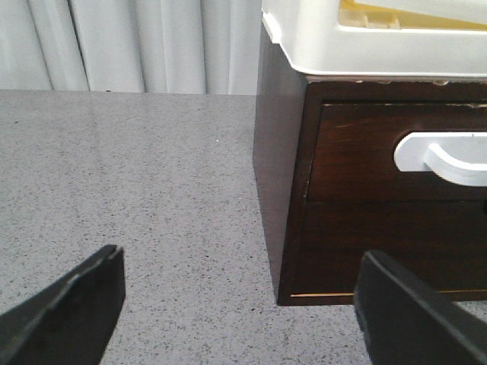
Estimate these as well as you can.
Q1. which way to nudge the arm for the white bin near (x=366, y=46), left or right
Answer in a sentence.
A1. Measured against the claw, the white bin near (x=366, y=46) lies right.

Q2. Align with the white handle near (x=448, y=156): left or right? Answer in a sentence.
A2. To bring the tool in line with the white handle near (x=448, y=156), nudge it right.

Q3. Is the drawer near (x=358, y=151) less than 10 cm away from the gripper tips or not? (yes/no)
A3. No.

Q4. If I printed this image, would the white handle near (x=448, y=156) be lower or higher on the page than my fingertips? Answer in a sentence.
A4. In the image, the white handle near (x=448, y=156) appears higher than the fingertips.

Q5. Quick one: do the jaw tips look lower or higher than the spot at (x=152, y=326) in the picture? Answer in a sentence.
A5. The jaw tips are higher in the picture.

